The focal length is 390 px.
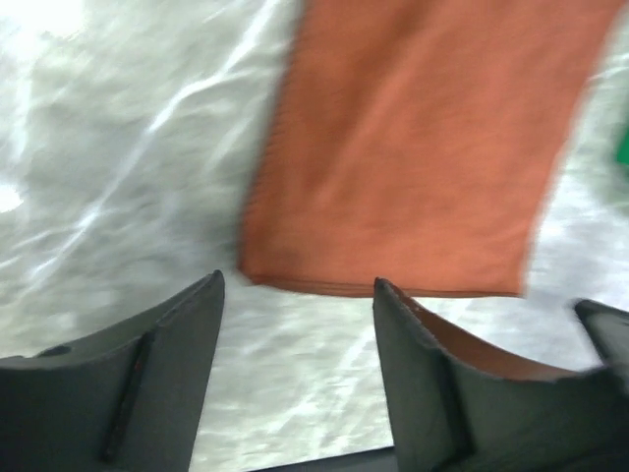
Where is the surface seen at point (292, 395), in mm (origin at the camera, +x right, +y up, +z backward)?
(-14, -108, -263)

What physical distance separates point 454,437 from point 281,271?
0.520 ft

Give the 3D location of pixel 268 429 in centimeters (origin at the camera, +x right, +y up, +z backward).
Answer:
(-3.0, -13.0, -26.0)

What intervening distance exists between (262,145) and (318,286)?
92 mm

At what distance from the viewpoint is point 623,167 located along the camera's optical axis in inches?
17.05

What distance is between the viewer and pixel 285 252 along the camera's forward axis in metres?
0.214

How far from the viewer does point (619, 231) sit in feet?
1.672

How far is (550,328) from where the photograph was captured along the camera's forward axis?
482mm

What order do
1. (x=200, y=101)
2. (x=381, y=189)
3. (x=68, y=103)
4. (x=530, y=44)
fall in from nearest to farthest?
(x=68, y=103) → (x=200, y=101) → (x=381, y=189) → (x=530, y=44)

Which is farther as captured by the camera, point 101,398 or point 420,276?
point 420,276

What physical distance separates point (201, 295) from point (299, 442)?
0.210 metres

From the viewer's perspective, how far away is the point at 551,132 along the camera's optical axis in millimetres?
331

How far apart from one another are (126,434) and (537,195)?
14.50 inches

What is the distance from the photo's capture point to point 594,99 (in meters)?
0.363

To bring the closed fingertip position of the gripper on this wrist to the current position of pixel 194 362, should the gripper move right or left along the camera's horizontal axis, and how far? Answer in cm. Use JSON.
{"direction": "left", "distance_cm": 3.0}

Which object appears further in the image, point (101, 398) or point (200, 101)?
point (200, 101)

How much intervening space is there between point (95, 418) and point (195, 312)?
5.1 cm

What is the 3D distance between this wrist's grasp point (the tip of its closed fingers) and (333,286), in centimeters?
9.8

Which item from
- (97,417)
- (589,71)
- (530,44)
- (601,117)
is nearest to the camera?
(97,417)

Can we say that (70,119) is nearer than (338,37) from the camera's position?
Yes

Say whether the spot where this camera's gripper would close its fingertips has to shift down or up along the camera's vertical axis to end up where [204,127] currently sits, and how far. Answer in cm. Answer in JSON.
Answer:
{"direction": "up", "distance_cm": 6.9}

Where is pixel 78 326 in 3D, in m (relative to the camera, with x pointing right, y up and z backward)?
(-0.107, -0.040, -0.173)

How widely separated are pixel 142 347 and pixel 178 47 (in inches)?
5.17

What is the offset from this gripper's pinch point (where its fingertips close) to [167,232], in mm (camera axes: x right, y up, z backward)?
(-63, 20, -32)

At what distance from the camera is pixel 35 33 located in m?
0.135

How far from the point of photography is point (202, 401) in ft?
0.410

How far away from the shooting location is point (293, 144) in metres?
0.195
